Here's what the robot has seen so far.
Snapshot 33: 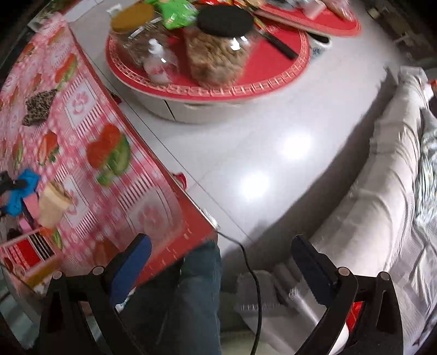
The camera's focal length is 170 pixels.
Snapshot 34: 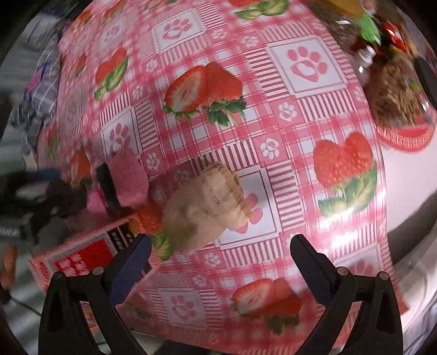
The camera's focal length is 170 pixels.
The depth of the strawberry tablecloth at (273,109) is 0.144 m.
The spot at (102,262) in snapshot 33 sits 0.220 m from the camera.
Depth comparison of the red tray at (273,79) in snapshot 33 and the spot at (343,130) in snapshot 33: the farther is the spot at (343,130) in snapshot 33.
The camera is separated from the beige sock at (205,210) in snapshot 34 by 0.119 m.
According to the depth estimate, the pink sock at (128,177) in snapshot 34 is 0.161 m from the camera.
